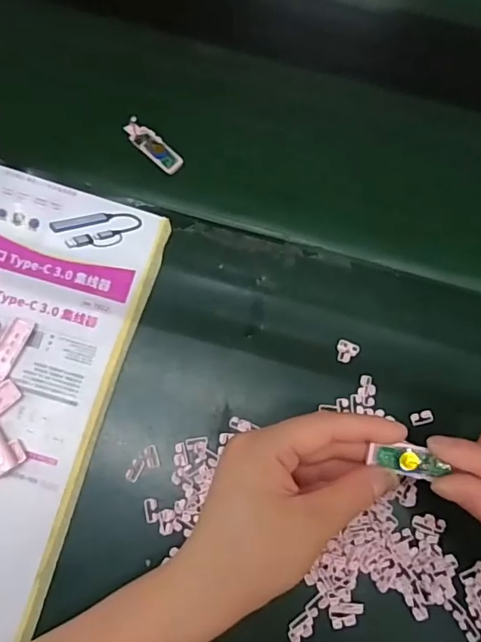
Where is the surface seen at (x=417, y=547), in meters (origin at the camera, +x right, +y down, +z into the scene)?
(0.115, 0.148, 0.325)

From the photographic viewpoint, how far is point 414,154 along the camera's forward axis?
1.358ft

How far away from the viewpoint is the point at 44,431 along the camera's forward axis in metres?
0.336

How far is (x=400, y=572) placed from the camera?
321mm

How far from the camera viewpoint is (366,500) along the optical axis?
9.82 inches

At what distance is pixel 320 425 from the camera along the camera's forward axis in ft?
0.829

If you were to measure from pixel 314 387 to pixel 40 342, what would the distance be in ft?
0.643

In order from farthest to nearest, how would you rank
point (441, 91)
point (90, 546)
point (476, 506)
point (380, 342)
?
point (441, 91) → point (380, 342) → point (90, 546) → point (476, 506)

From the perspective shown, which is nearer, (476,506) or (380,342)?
(476,506)

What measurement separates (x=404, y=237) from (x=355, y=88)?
135mm

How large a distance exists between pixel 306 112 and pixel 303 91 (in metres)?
0.017

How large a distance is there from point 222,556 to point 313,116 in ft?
1.175

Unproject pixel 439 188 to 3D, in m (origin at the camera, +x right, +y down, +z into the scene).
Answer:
(0.162, -0.108, 0.407)

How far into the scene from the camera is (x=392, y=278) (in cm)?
36.7

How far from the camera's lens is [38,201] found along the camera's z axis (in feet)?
1.201

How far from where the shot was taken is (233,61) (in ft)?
1.421

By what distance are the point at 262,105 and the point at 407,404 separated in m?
0.279

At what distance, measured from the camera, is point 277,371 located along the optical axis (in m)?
0.352

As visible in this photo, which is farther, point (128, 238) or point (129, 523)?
point (128, 238)

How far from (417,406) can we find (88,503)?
0.233 metres

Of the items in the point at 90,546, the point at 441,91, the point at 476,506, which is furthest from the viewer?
the point at 441,91

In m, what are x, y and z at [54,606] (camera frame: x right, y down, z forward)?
(-0.117, 0.180, 0.313)
